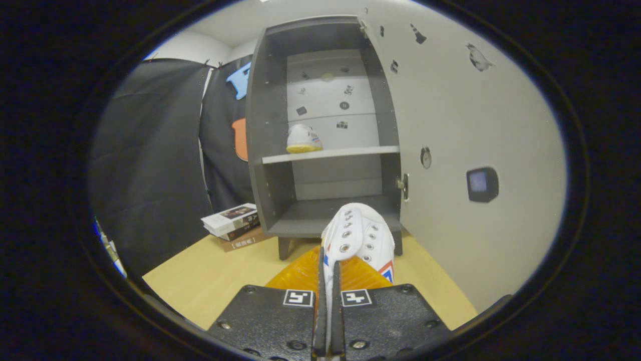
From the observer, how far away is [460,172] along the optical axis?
0.470 feet

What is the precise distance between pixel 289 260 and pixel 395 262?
1.037ft

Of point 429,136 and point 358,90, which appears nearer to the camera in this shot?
point 429,136

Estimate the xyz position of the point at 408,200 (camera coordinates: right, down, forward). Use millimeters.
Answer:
(178, 43, 311)

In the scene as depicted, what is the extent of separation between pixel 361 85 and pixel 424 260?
770 millimetres

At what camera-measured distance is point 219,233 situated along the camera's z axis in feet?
1.430

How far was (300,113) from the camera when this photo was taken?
600 mm

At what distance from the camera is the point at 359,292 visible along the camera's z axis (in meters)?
0.065

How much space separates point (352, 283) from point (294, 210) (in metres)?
0.461

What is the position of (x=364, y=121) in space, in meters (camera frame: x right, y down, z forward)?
(0.154, -0.275, 0.580)

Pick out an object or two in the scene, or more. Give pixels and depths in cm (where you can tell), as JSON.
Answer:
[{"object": "shoe cabinet", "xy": [265, 150], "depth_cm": 41.4}, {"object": "dark square handle", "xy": [482, 184]}, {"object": "light wooden floor", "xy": [210, 276], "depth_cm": 29.8}, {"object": "white shoe", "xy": [358, 235], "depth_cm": 13.3}, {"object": "metal hinge", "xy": [403, 185], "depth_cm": 32.4}, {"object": "pale shelf", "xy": [330, 154], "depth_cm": 38.0}]

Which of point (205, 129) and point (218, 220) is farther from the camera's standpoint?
point (205, 129)

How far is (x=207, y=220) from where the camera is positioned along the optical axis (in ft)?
1.614

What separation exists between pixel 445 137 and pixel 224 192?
3.637 ft

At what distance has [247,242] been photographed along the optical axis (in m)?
0.512

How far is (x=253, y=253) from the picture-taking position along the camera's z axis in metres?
0.458

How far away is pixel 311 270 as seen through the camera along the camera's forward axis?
0.100 m

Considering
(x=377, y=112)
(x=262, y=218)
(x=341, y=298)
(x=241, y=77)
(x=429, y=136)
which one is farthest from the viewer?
(x=241, y=77)
